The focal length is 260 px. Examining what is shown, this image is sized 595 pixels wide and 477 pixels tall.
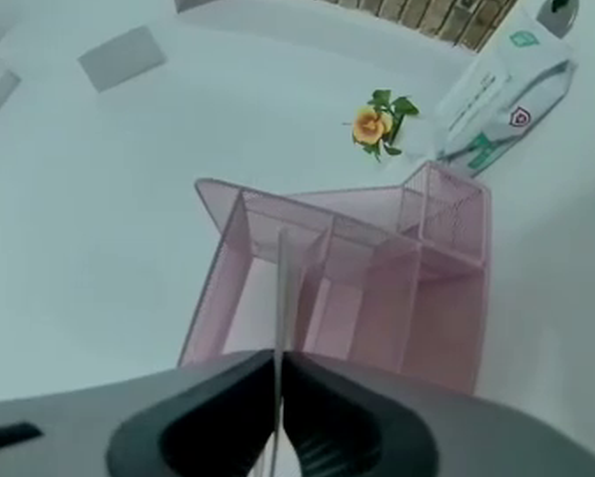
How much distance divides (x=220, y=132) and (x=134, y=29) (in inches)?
15.79

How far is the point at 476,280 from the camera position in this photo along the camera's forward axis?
22.1cm

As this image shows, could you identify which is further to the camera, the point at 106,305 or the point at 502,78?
the point at 106,305

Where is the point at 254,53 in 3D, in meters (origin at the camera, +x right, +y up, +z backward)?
(-0.109, 0.472, -0.586)

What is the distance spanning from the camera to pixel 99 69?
1.846 ft

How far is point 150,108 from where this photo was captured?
0.627 metres

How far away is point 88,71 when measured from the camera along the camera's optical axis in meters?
0.546

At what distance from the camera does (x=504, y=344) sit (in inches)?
6.87

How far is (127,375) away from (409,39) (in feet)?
3.442

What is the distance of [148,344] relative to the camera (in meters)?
0.487

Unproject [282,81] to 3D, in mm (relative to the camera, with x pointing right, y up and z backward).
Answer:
(-39, 421, -646)

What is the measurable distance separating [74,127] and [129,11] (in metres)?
0.367

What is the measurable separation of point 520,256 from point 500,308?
0.047 m

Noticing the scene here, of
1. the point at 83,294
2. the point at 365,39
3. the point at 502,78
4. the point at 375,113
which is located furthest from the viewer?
the point at 365,39

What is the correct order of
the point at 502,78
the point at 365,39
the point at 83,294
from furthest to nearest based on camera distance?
1. the point at 365,39
2. the point at 83,294
3. the point at 502,78

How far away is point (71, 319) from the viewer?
1.559 feet

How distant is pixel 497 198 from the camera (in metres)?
0.229

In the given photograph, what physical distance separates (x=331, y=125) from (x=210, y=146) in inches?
12.40

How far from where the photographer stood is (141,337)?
48.9 centimetres

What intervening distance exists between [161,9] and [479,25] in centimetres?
83.3

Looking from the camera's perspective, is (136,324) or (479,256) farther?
(136,324)

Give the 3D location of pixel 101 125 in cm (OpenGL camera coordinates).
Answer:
(-54.8, 31.1, -60.1)

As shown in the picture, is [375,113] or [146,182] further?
[146,182]
